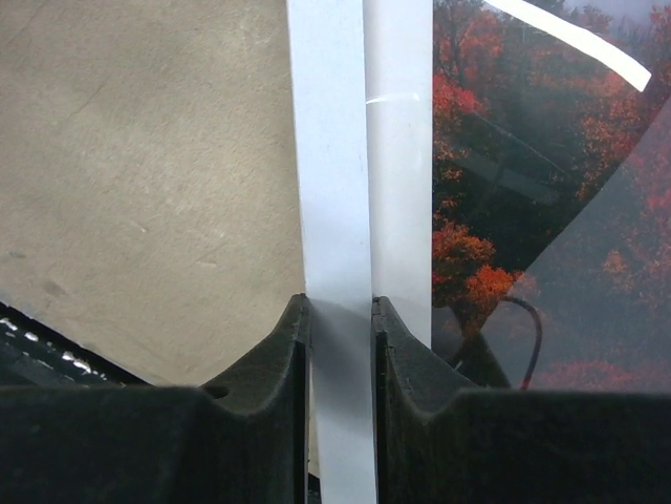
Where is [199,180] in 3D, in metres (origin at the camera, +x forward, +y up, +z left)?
(0.175, 0.027, 0.052)

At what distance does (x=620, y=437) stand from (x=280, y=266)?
156 mm

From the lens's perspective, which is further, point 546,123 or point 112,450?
point 546,123

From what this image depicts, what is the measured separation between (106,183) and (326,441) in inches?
5.03

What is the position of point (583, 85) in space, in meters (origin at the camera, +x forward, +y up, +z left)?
(0.144, 0.054, -0.080)

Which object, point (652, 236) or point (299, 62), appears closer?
point (299, 62)

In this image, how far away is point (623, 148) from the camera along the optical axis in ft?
0.490

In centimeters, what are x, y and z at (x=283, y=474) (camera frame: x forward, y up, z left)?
(8.0, -3.9, 0.9)

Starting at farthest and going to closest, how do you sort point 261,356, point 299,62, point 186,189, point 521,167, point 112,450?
point 186,189 → point 521,167 → point 299,62 → point 261,356 → point 112,450

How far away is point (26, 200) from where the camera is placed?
18.4cm

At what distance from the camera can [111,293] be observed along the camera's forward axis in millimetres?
191

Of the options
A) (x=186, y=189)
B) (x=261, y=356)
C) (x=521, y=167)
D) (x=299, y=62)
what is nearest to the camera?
(x=261, y=356)

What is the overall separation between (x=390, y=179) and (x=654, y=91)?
9.0 cm

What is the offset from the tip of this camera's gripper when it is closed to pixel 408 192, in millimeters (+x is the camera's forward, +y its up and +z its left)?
(4, 38, -22)

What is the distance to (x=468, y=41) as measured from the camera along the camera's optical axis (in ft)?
0.465

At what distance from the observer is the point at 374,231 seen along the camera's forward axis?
6.11 inches

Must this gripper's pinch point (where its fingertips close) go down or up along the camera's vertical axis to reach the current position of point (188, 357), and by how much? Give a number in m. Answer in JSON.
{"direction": "down", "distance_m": 0.027}

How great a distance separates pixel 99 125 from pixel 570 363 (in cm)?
20.2

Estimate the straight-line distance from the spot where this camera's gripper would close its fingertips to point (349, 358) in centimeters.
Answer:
1.7

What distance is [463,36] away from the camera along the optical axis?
0.141 m

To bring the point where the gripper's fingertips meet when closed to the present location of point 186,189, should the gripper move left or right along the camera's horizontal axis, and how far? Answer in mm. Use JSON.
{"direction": "left", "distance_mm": 60}

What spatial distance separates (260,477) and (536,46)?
0.145 m

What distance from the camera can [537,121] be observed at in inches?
5.84

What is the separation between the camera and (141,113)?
171mm

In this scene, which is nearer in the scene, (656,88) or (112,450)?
(112,450)

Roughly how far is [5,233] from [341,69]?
15.5 centimetres

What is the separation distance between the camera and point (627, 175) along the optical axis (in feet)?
0.499
